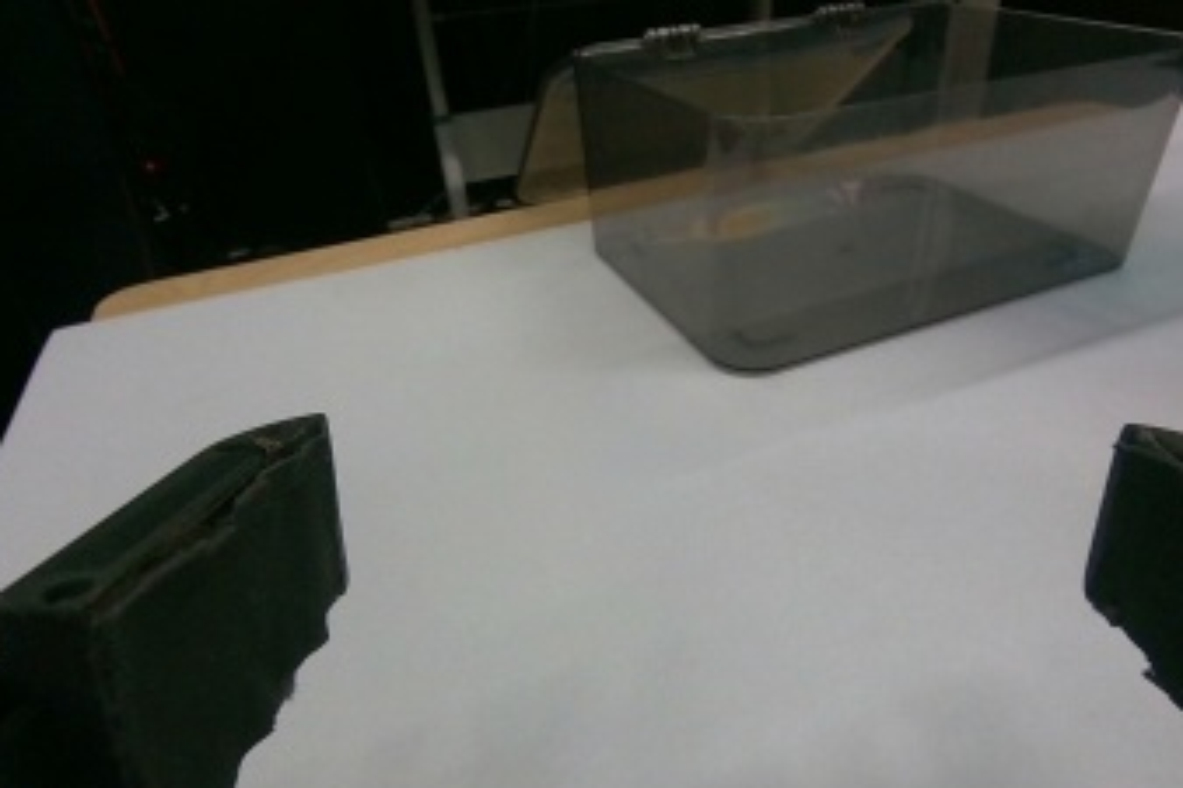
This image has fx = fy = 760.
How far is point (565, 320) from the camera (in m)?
0.350
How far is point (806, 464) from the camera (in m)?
0.258
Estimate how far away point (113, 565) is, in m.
0.059
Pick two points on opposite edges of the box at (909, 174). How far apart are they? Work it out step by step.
Real size ≈ 25.8 cm
Edge pixels: (594, 214), (1167, 142)
Size in pixels = √((1167 - 594)² + (214 - 142)²) = 578 px
